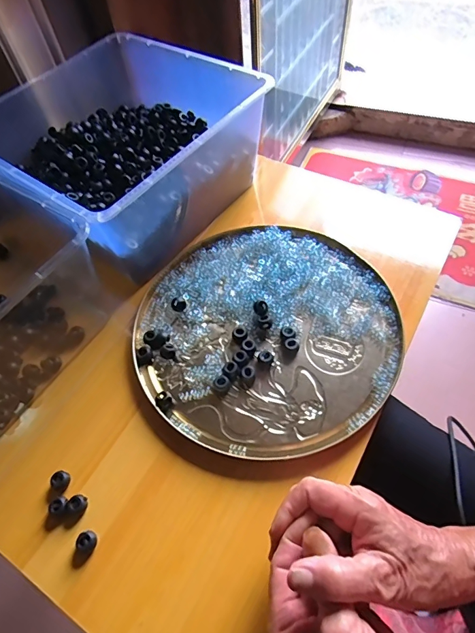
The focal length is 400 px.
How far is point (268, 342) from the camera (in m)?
0.449
